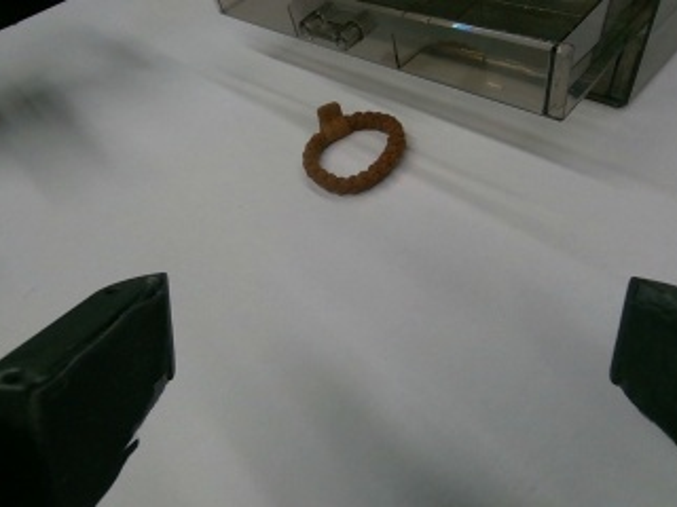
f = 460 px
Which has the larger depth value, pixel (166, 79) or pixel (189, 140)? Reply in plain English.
Pixel (166, 79) is deeper.

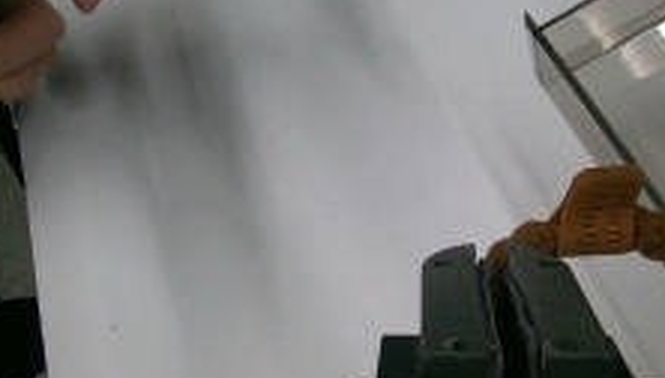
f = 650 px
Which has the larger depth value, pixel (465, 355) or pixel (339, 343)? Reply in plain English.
Pixel (339, 343) is deeper.

